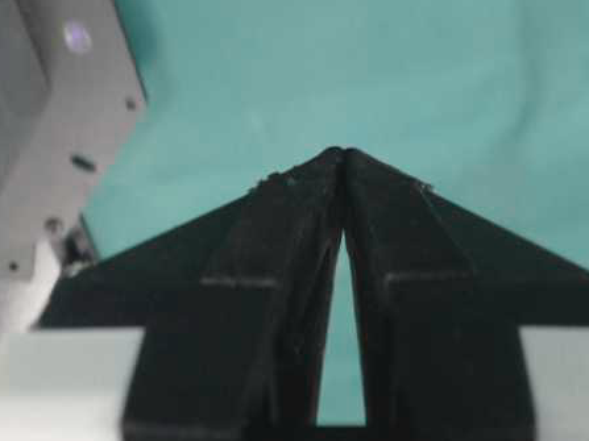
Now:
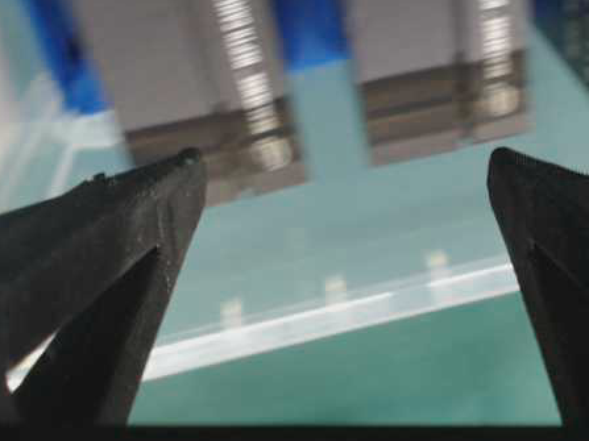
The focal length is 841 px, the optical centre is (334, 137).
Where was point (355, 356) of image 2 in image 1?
out of view
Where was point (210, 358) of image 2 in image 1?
out of view
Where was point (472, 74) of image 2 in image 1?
out of view
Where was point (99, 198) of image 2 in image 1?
on the gripper
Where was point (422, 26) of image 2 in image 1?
out of view
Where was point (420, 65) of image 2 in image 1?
out of view
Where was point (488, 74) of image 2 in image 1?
out of view
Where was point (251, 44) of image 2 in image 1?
out of view
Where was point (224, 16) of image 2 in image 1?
out of view
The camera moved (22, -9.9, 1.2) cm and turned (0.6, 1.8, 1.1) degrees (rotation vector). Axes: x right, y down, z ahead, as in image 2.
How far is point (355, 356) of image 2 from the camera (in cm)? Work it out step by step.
Same point in image 1: out of view, so can't triangulate
Estimated depth ≈ 45.3 cm
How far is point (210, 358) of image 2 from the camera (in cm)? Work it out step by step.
Same point in image 1: out of view, so can't triangulate
Estimated depth ≈ 24.0 cm
